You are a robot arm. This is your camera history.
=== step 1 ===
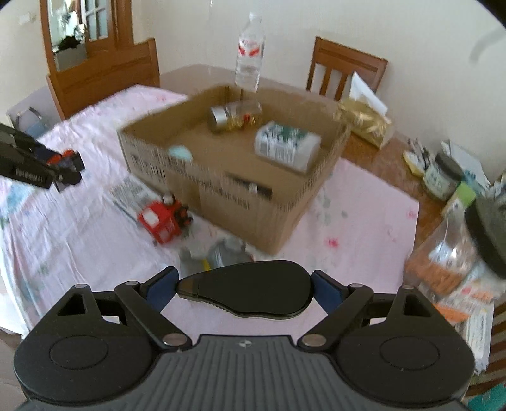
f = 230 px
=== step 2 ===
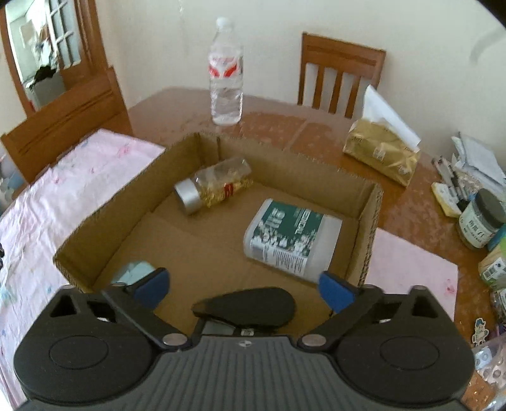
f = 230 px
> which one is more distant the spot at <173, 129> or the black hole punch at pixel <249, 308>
spot at <173, 129>
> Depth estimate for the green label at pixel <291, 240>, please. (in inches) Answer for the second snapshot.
8.0
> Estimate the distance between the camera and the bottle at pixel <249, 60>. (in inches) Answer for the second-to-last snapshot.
18.9
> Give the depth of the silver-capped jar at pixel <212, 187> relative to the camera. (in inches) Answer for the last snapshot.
10.4
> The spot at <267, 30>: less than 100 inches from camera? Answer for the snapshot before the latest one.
yes
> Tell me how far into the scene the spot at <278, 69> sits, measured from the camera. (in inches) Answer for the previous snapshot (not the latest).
46.9
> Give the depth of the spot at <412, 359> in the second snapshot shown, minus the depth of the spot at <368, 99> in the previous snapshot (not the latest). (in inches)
-14.2
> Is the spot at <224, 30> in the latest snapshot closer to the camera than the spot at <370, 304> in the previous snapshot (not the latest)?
no
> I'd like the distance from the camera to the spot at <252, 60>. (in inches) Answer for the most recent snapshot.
41.4
